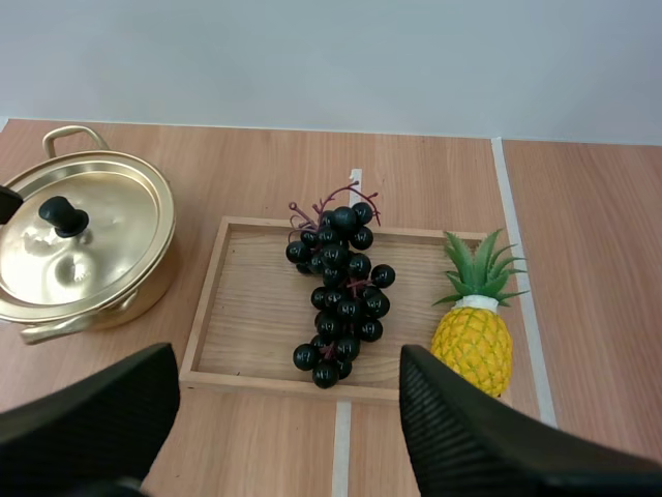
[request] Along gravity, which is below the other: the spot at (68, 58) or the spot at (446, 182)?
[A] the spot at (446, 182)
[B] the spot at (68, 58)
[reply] [A]
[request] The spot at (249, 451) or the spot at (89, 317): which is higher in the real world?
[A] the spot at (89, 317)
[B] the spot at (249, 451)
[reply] [A]
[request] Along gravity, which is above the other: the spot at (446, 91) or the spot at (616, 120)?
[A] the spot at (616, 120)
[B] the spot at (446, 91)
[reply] [B]
